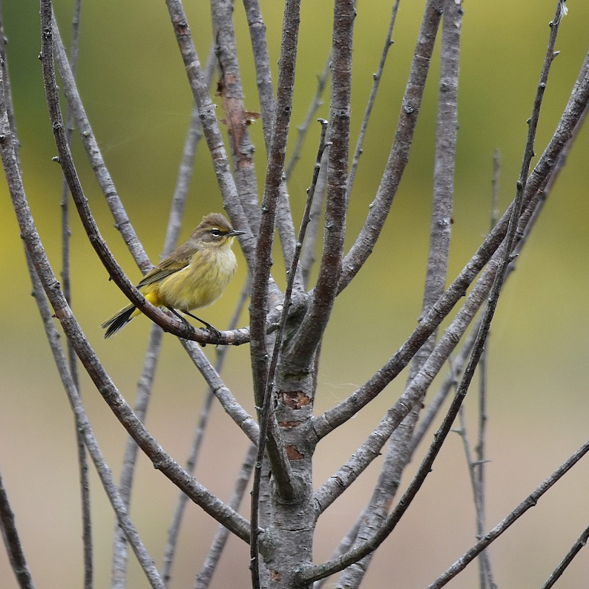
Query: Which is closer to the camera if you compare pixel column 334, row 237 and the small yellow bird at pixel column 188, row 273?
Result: pixel column 334, row 237
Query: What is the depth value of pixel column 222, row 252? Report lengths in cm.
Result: 87.7 cm
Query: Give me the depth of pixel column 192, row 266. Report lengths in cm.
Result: 86.6 cm
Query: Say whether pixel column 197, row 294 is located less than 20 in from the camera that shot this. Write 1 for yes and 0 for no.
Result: 0
